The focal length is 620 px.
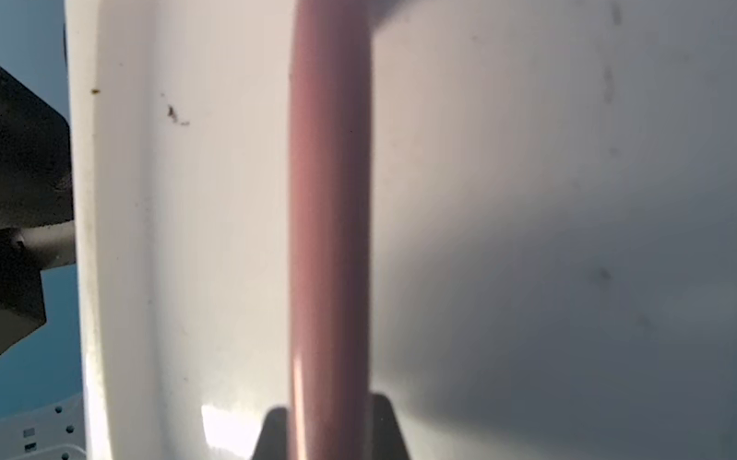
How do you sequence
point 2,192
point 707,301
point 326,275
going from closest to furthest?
point 326,275 < point 707,301 < point 2,192

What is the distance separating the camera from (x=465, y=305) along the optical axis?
10.0 cm

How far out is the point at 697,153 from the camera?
0.261ft

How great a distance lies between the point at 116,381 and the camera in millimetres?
142

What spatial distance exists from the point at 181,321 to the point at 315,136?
0.279ft

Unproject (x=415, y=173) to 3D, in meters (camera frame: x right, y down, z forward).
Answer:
(0.007, -0.009, 0.096)

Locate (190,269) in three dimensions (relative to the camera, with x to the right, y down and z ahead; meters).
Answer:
(-0.037, 0.007, 0.129)

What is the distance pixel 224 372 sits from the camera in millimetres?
133

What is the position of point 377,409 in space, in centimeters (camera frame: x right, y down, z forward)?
(0.1, 2.3, 9.5)

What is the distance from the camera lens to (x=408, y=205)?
0.325ft

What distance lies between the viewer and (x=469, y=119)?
9.0cm

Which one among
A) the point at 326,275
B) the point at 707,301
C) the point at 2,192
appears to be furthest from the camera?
the point at 2,192

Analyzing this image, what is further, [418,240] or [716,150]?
[418,240]

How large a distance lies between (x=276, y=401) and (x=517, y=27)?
81mm

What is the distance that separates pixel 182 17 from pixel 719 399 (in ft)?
0.323

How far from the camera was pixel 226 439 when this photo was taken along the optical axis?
5.49 inches

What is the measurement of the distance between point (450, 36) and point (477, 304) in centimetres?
3.8

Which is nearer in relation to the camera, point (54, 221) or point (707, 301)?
point (707, 301)

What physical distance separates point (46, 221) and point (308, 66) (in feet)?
0.805

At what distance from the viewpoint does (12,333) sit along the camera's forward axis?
293 mm

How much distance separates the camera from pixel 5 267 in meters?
0.276
